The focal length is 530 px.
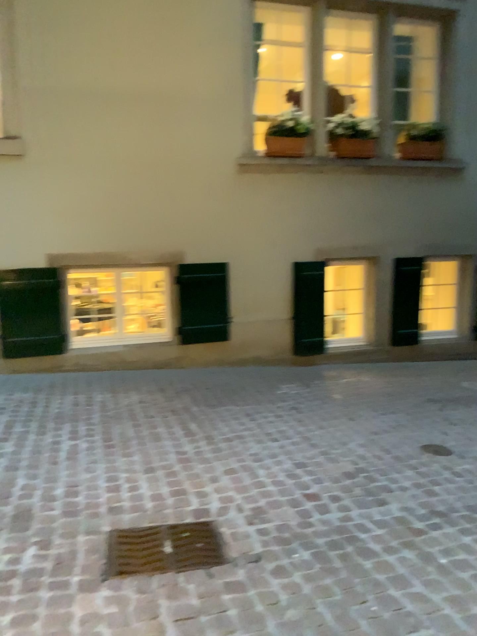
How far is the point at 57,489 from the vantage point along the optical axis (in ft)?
8.96

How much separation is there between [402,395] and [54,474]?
9.76 feet

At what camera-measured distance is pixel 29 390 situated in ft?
14.4

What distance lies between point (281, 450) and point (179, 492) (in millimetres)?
818

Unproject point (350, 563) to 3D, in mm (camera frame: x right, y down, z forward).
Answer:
(460, 1032, 2145)

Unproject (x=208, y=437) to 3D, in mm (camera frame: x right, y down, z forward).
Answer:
(-192, 843, 3512)

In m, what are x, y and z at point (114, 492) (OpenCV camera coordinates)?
(-0.64, 0.94, 2.73)

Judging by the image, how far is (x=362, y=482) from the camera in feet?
9.53

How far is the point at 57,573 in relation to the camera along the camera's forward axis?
2041mm

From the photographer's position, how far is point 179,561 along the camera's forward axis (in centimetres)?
216

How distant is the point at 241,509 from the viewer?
2604 mm

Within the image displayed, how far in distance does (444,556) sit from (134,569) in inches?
50.6

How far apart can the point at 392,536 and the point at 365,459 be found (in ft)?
2.86

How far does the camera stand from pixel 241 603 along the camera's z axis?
1891 millimetres

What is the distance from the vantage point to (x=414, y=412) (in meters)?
4.13

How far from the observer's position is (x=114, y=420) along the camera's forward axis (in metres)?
3.76
